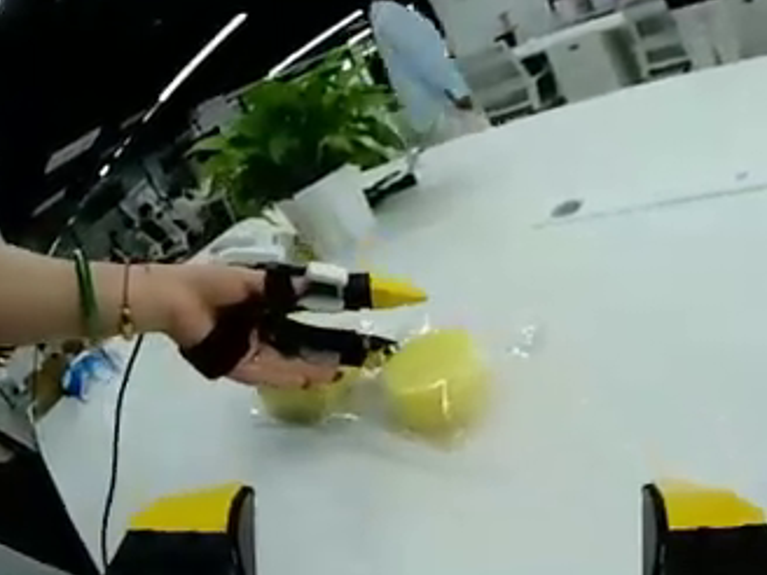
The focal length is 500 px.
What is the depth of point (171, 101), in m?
4.966
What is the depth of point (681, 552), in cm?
7.3
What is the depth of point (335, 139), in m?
0.759
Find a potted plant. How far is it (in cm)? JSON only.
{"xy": [312, 129], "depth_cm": 76.6}
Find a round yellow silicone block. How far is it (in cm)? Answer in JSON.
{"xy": [436, 377], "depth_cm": 33.7}
